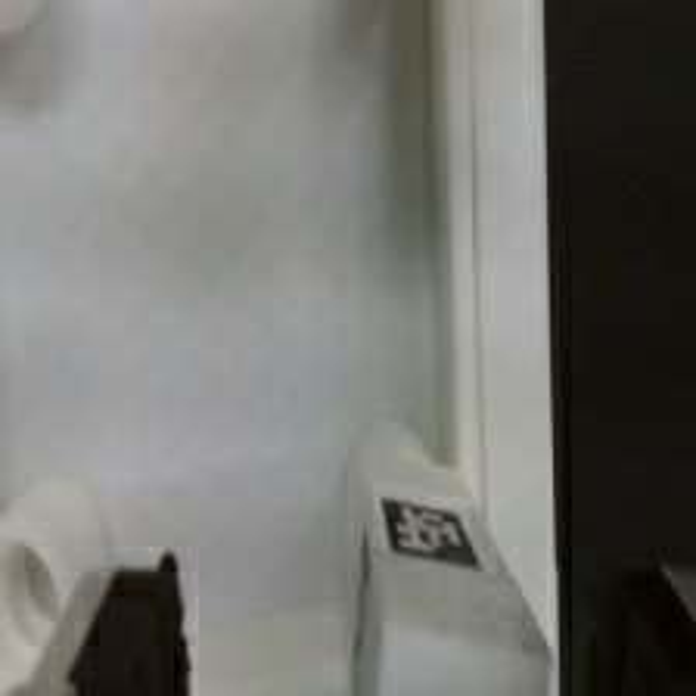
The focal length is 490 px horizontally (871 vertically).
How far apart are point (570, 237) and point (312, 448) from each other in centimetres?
9.8

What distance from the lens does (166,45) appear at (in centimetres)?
15.9

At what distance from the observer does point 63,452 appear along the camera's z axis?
16.8cm

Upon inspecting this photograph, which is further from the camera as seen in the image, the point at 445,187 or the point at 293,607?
the point at 293,607

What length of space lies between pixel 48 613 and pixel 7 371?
0.049m

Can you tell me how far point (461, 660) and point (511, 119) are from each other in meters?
0.090

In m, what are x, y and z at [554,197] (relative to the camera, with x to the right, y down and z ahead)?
(0.069, -0.028, 0.168)

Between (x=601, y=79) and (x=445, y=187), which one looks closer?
(x=445, y=187)

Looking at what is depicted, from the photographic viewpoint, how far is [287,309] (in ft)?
0.551

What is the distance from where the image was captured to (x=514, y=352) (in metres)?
0.146

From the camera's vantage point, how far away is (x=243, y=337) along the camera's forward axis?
0.168 meters

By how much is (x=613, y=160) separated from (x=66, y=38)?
0.597ft

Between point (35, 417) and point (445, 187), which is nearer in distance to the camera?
point (445, 187)

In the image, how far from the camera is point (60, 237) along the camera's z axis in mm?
162

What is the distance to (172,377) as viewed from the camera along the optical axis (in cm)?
16.8

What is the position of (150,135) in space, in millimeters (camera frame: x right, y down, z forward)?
(-66, -38, 161)

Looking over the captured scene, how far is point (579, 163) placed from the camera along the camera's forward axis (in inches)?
6.60

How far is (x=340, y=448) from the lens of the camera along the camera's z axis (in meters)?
0.173

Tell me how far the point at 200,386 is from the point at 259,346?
2.2 cm

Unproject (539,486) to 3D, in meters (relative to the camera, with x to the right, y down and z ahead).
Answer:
(0.057, 0.025, 0.150)
